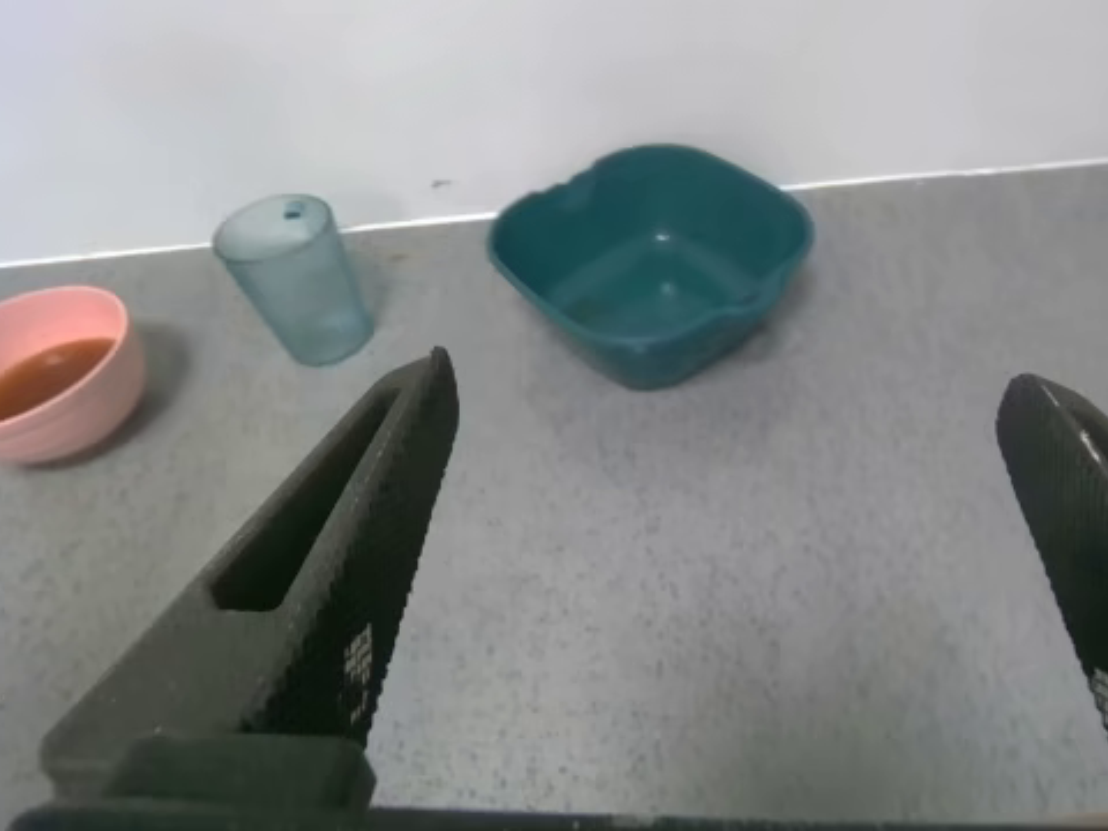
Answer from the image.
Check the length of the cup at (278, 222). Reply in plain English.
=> The longest side of the cup at (278, 222) is approximately 0.128 meters.
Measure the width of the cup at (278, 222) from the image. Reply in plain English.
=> The real width of the cup at (278, 222) is roughly 0.077 meters.
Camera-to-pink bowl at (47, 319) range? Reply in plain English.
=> The distance between the camera and the pink bowl at (47, 319) comes out to 0.568 meters.
